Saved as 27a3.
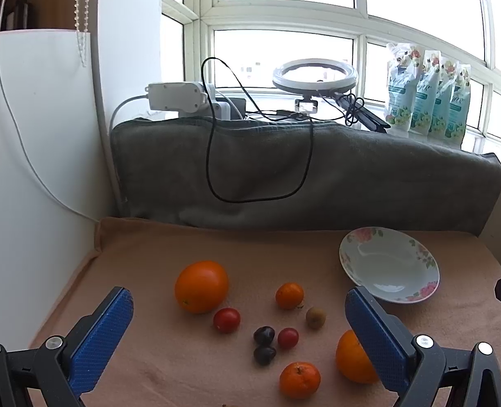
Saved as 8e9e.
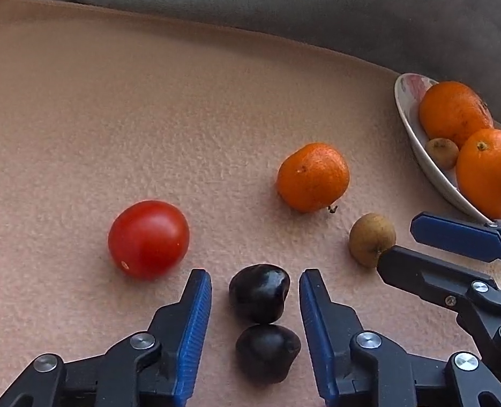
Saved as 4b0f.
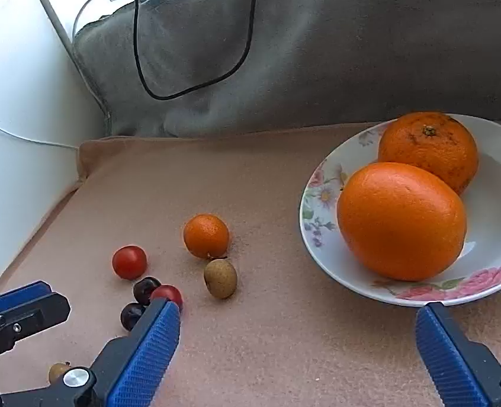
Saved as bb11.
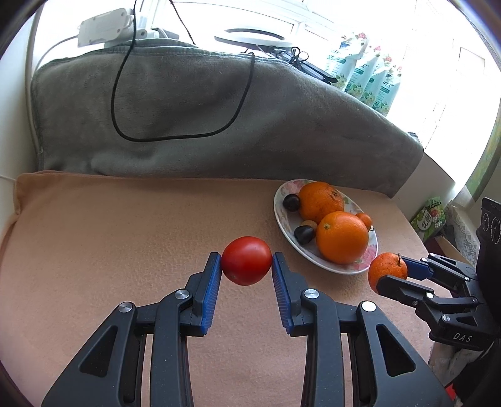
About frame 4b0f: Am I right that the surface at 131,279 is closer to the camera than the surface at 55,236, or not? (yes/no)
yes
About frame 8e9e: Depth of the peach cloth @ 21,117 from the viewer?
I'd say 14.5 cm.
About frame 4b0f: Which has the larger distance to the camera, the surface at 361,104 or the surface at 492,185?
I'd go with the surface at 361,104.
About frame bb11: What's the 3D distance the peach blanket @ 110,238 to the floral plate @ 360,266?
Somewhere around 31.1 cm.
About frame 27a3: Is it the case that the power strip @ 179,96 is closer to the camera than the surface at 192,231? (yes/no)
yes
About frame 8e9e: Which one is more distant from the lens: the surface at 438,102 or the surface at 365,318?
The surface at 438,102 is the farther one.
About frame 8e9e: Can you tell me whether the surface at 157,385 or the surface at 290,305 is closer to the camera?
the surface at 157,385
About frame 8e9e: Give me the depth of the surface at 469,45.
Somewhere near 24.9 cm.
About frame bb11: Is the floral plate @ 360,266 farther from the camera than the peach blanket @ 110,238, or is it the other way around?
The floral plate is farther.
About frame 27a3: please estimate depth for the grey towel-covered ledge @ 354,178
Close to 37.7 cm.
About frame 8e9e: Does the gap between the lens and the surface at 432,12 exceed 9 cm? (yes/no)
yes
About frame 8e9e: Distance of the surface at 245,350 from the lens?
11.4 cm from the camera.
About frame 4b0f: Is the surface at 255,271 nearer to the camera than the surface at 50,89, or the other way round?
The surface at 255,271 is the nearer one.
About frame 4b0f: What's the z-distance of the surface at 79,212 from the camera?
Close to 46.9 cm.
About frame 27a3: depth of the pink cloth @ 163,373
21.8 cm from the camera.
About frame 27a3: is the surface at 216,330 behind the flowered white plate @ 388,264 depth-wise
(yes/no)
no
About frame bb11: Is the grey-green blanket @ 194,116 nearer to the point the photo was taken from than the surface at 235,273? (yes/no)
no
